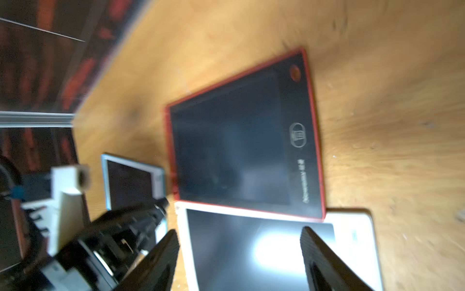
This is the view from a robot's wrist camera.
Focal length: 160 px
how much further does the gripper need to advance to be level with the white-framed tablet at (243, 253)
About 60 mm, forward only.
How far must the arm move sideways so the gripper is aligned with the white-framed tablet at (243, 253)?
Something like 12 mm right.
